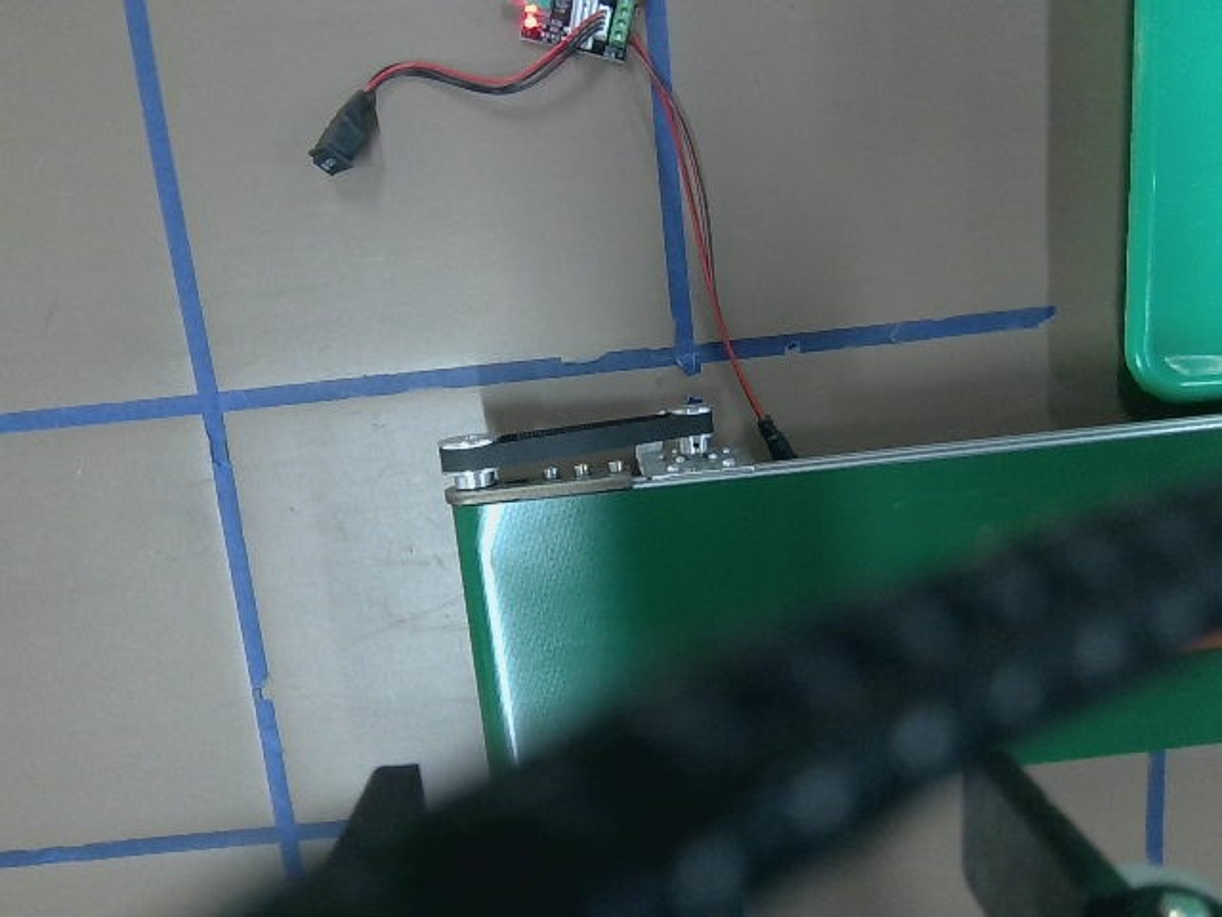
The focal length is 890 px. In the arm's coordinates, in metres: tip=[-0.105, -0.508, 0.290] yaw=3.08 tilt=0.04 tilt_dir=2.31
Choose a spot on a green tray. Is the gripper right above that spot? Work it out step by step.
Green tray: pixel (1173, 319)
Where the gripper would land: (634, 522)
Offset right in the image ~ 0.270 m
Offset up in the image ~ 0.082 m
Image right, in the arm's axes = (cos(yaw), sin(yaw)) = (cos(3.08), sin(3.08)) = (-0.998, 0.062)
Image up, in the arm's axes = (-sin(yaw), cos(yaw)) = (-0.062, -0.998)
Move = offset right * image right + offset up * image up = 0.270 * (-0.998, 0.062) + 0.082 * (-0.062, -0.998) = (-0.275, -0.065) m
Target = tip + move = (-0.105, -0.508) + (-0.275, -0.065) = (-0.380, -0.573) m
Distance to move = sqrt((-0.275)**2 + (-0.065)**2) = 0.283 m
Lined up (within 0.02 m)? 0.283 >= 0.02, so no
